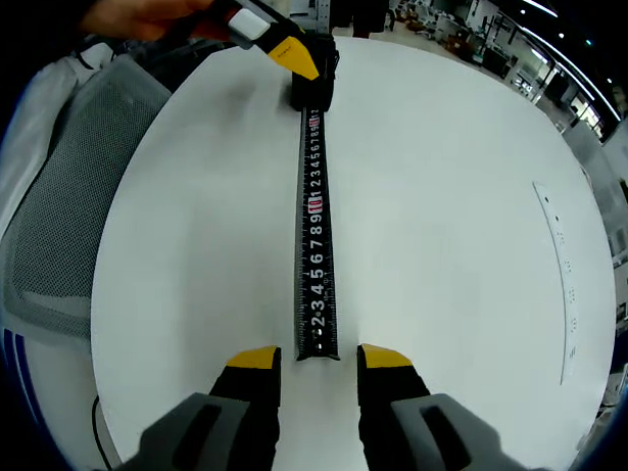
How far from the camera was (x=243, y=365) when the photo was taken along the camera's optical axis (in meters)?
0.08

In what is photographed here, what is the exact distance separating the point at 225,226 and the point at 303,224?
0.216 feet

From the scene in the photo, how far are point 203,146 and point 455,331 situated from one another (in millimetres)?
297

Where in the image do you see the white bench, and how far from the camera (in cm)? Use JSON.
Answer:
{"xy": [431, 176], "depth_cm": 18.2}

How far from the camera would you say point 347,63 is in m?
0.28

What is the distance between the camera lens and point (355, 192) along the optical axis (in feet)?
0.57

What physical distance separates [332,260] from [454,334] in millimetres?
114

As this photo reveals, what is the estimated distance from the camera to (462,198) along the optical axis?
0.567ft

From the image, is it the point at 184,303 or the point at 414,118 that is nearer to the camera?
the point at 184,303

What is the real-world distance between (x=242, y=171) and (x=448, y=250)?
0.633ft

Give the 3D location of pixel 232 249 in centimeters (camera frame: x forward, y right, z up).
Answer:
(15.7, -6.2, -1.0)

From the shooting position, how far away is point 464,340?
0.411 feet

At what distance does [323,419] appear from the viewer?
0.359 feet

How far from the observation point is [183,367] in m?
0.12

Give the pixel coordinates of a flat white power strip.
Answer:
[569, 298]

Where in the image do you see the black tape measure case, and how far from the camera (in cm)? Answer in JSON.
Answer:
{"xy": [315, 87], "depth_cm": 18.4}

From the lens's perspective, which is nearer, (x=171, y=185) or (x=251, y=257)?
(x=251, y=257)

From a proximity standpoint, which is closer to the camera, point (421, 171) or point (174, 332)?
point (174, 332)

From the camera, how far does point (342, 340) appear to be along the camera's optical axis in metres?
0.13

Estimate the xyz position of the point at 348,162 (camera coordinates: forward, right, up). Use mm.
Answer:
(186, 31, 66)
